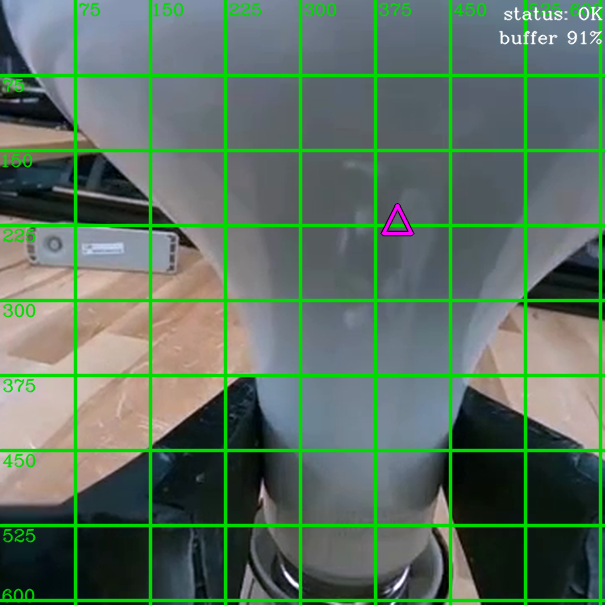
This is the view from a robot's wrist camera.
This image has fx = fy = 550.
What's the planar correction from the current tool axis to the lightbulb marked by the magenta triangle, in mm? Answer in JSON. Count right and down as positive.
{"right_mm": 2, "down_mm": -44}

